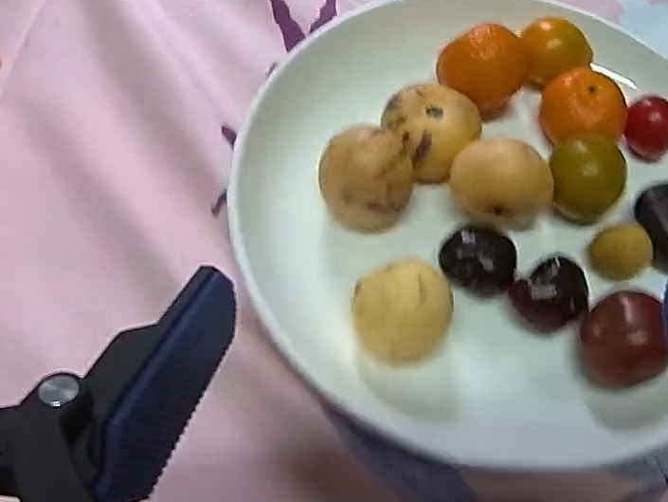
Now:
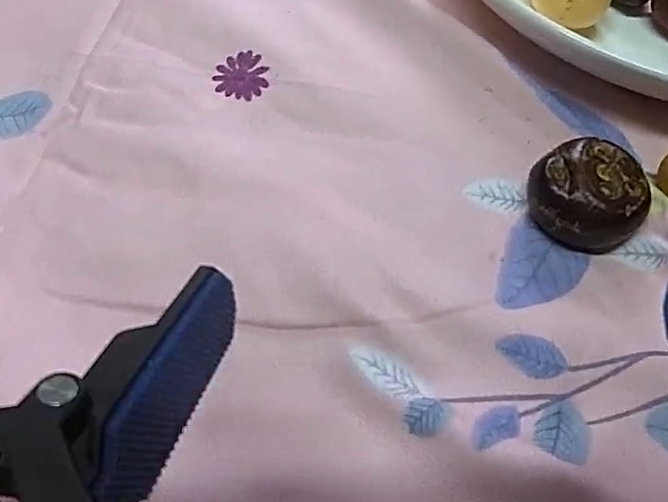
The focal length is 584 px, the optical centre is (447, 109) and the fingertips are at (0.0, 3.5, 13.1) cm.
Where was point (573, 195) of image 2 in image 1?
out of view
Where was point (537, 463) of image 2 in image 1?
out of view
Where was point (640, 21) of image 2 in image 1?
[498, 306]
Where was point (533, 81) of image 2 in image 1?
[356, 441]
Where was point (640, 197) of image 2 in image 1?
out of view
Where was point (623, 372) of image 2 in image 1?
out of view
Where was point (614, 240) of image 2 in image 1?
out of view
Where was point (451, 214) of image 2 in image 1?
out of view
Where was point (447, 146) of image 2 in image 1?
out of view
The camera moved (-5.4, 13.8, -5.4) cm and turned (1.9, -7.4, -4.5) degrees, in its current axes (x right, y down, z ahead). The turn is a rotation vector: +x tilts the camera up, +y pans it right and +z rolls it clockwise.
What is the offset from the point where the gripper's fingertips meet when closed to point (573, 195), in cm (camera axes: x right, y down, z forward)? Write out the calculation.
In image 1: out of view, so can't triangulate
Depth ≈ 18.8 cm
Right of the camera = (x − centre x) × depth / focal length = (573 − 447) × 18.8 / 584 = 4.1 cm
Down from the camera = (y − centre y) × depth / focal length = (195 − 109) × 18.8 / 584 = 2.8 cm
From the fingertips = (right, down, depth) − fingertips = (4.1, 2.8, 18.8) − (0.0, 3.5, 13.1) = (4.1, -0.7, 5.7) cm
If I closed now, would that point be between the fingertips? no
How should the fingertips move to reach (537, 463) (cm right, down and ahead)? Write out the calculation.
In image 1: out of view, so can't triangulate
Depth ≈ 13.8 cm
Right of the camera ≈ 2.5 cm
Down from the camera ≈ 9.7 cm
From the fingertips = (right, down, depth) − fingertips = (2.5, 9.7, 13.8) − (0.0, 3.5, 13.1) = (2.5, 6.2, 0.7) cm
If I closed now, would that point be between the fingertips? no
